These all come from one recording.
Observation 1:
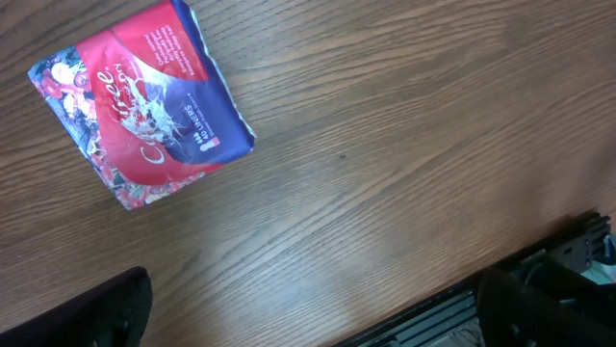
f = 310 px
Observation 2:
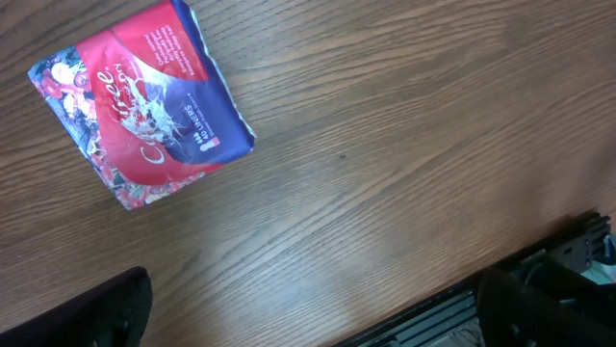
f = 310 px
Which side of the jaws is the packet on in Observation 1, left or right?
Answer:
left
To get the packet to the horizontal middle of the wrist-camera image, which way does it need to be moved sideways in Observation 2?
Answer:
right
